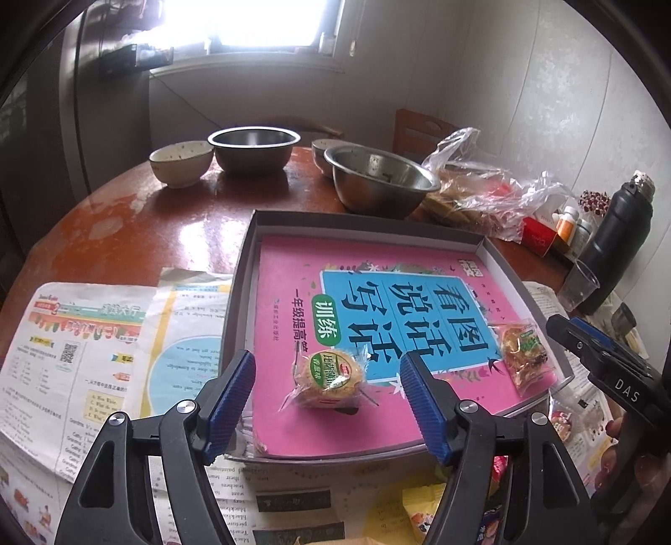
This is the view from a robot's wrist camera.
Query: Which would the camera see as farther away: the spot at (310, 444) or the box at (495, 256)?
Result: The box at (495, 256).
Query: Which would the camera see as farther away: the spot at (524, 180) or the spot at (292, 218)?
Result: The spot at (524, 180).
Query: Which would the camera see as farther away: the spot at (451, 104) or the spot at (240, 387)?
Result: The spot at (451, 104).
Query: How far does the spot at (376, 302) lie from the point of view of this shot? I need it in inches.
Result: Around 9.0 inches.
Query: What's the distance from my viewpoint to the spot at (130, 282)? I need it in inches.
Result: Around 8.0 inches.
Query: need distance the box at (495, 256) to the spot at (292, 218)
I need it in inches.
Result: Around 10.3 inches.
